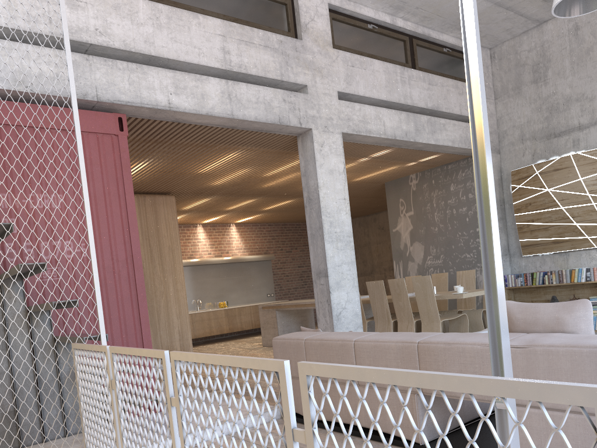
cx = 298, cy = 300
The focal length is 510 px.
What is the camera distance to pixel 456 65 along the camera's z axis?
8836mm

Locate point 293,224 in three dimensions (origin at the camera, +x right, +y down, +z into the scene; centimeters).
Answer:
(-16, -244, 1635)

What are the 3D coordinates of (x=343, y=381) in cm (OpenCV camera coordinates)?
(36, 65, 409)

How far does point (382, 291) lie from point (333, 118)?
2.68 metres

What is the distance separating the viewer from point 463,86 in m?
8.73

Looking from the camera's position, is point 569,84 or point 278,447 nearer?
point 278,447

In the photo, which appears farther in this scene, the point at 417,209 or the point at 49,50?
the point at 417,209

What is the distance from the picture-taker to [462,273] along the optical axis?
8.75 meters

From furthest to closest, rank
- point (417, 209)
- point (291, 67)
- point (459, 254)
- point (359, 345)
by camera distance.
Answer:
point (417, 209)
point (459, 254)
point (291, 67)
point (359, 345)

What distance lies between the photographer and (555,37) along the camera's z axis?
8368mm

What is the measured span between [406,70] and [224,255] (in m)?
8.20

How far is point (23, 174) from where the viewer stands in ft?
15.4

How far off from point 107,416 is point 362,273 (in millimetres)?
14204

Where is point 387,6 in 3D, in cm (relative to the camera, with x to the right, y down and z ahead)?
(130, -428, 743)

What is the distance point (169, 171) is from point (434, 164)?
5.00 metres

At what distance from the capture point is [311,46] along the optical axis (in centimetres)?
670

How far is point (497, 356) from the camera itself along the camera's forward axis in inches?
90.2

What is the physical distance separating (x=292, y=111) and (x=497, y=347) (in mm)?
5010

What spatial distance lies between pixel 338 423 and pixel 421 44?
667 cm

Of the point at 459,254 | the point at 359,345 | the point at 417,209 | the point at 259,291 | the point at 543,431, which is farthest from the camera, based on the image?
the point at 259,291

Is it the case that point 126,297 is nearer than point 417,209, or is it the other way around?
point 126,297

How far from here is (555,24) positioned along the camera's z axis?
835 centimetres

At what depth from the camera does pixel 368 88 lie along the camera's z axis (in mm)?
7321
